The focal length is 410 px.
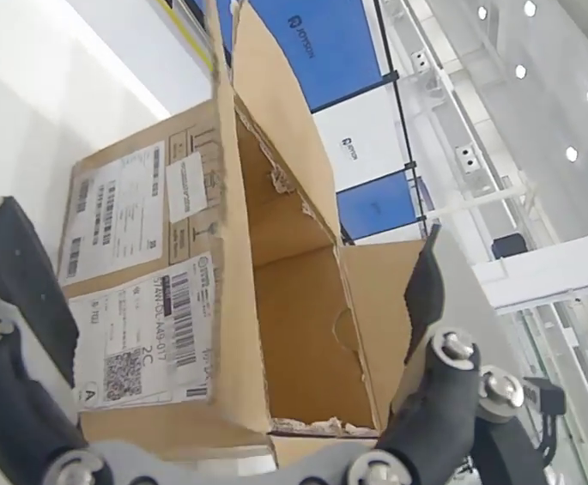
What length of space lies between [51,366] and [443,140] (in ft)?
22.75

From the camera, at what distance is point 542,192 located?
239.08 inches

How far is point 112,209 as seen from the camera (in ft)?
0.97

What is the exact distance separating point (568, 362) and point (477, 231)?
7.295ft

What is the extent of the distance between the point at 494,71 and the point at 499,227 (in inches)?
96.42

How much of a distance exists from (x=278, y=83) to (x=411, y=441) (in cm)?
37.9

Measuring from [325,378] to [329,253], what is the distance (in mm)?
149

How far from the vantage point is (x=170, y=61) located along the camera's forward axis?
6.701 feet

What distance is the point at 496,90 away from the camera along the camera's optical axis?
6549 millimetres

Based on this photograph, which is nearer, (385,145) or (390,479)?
(390,479)

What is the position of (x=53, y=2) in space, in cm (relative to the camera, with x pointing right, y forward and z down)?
(-23.9, 35.7, -24.2)

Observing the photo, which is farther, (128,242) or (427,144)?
(427,144)

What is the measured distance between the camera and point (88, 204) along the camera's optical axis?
307 mm

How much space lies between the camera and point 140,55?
174.2 centimetres

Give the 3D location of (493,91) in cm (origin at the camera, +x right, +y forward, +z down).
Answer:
(303.8, 655.2, -232.6)

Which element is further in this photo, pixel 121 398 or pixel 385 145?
pixel 385 145

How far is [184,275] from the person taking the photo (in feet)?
0.82

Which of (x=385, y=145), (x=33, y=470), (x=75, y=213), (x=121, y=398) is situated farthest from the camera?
(x=385, y=145)

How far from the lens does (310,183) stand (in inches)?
18.37

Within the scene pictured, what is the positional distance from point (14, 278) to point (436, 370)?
0.299ft

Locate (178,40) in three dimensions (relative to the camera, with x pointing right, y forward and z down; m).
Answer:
(-0.661, 2.222, -1.176)

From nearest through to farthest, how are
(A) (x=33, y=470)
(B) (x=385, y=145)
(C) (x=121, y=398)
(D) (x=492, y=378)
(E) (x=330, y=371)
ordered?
(A) (x=33, y=470)
(D) (x=492, y=378)
(C) (x=121, y=398)
(E) (x=330, y=371)
(B) (x=385, y=145)

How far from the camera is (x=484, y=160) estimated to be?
21.057 feet
